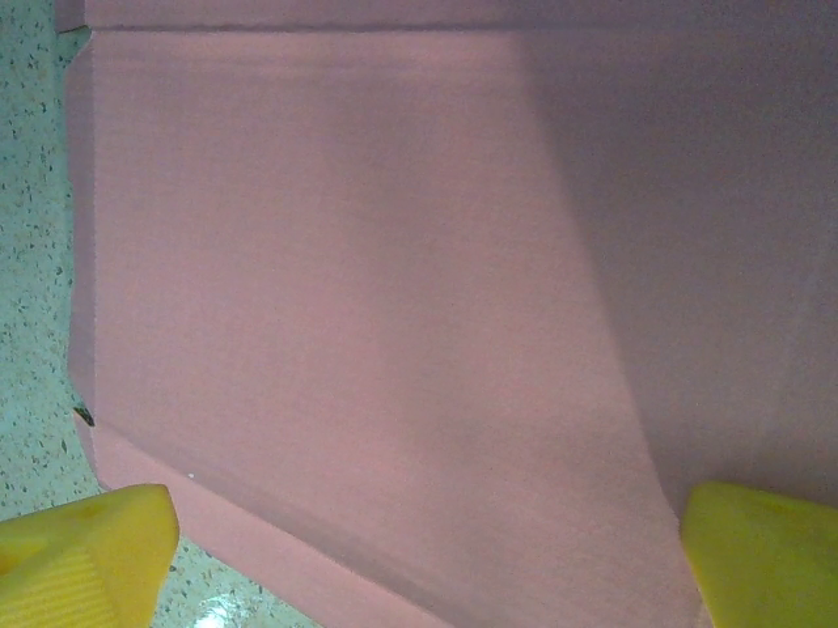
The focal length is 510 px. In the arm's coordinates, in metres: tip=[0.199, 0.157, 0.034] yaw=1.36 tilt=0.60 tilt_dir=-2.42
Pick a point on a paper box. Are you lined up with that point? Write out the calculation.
Paper box: at (435, 300)
Where the gripper would land if lowered vertically: (483, 461)
Error right in the picture ≈ -0.011 m
Error up in the picture ≈ 0.037 m
Picture right, in the arm's axes = (cos(yaw), sin(yaw)) = (cos(1.36), sin(1.36)) = (0.209, 0.978)
Picture up, in the arm's axes = (-sin(yaw), cos(yaw)) = (-0.978, 0.209)
Move = error right · picture right + error up · picture up = -0.011 · (0.209, 0.978) + 0.037 · (-0.978, 0.209) = (-0.038, -0.003) m
Goal = tip + move = (0.199, 0.157) + (-0.038, -0.003) = (0.161, 0.154) m
Distance to move = √((-0.038)² + (-0.003)²) = 0.038 m
Lined up (within 0.02 m)? 0.038 ≥ 0.02, so no
